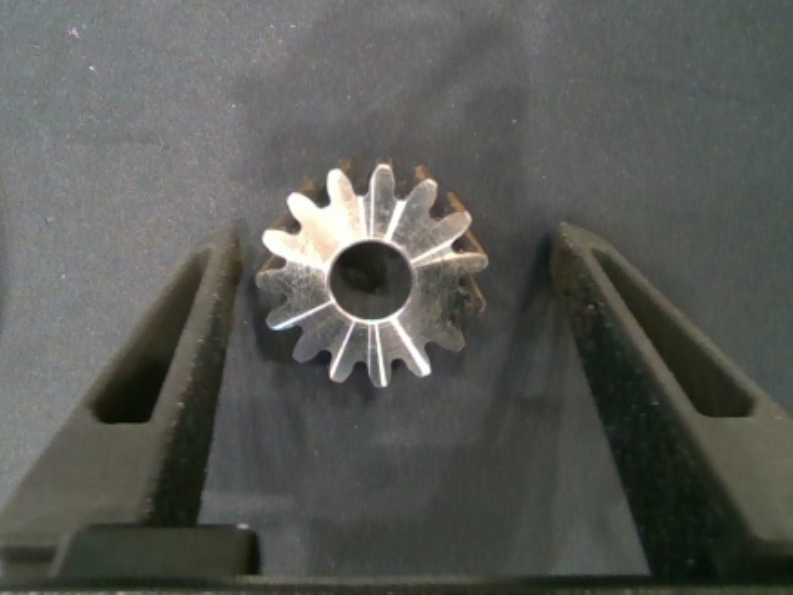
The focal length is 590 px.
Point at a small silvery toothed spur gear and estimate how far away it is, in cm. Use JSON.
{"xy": [376, 267], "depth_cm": 11.9}
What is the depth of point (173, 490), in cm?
7.4
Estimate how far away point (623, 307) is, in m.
0.095
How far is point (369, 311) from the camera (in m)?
0.117
